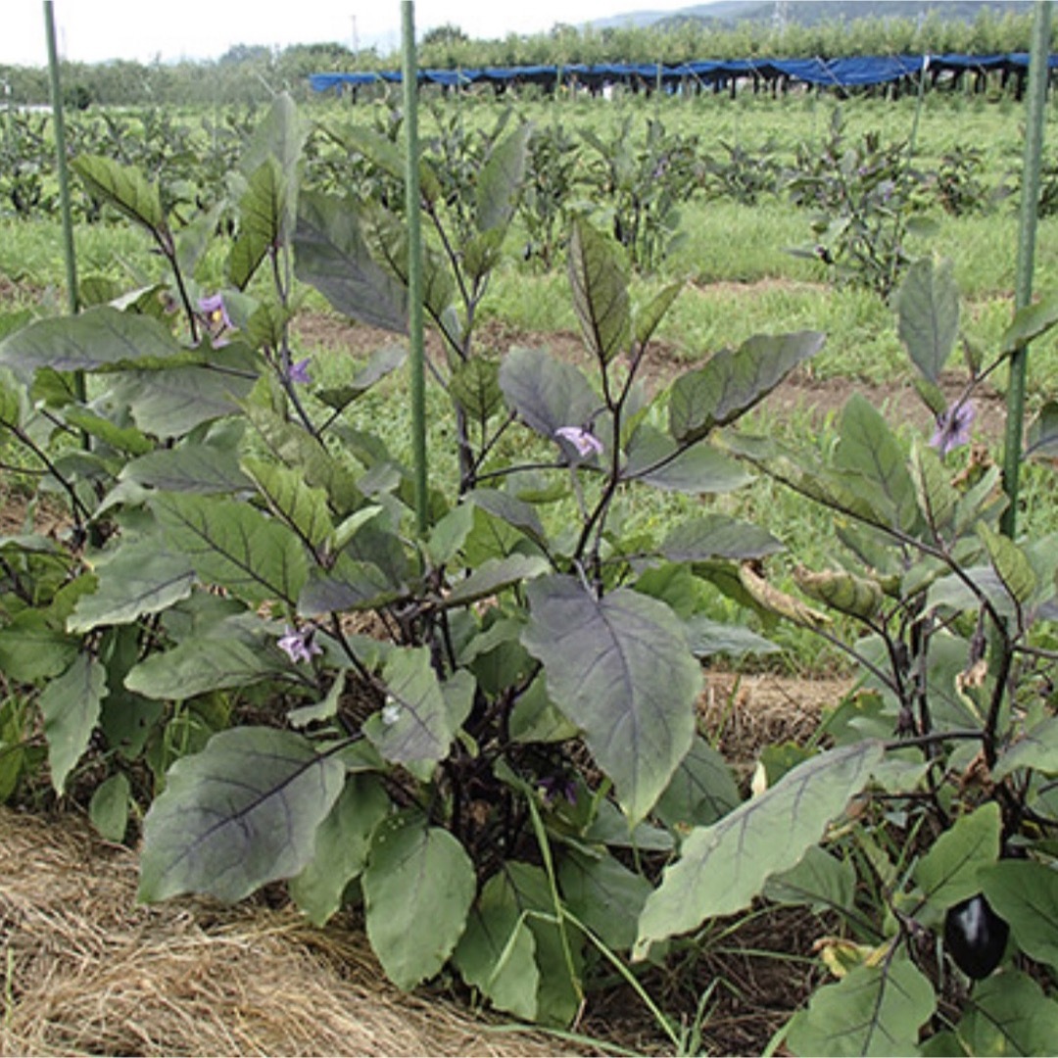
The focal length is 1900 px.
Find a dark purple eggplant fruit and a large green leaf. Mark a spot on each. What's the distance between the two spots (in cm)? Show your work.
Dark purple eggplant fruit: at (975, 937), depth ≈ 160.5 cm
Large green leaf: at (754, 841), depth ≈ 150.4 cm
Gap across the image ≈ 22.0 cm
Depth gap = 160.5 - 150.4 = 10.1 cm
Straight-line distance = √(gap across the image² + depth gap²) = √(22.0² + 10.1²) = 24.2 cm
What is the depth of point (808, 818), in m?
1.50
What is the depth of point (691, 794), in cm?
183.1
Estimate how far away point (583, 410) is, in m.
1.79
